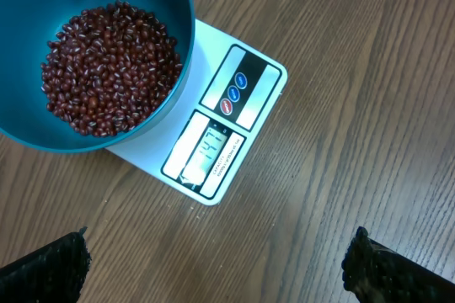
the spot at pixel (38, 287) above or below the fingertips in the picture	below
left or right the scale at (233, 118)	right
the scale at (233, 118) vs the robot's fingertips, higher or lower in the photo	higher
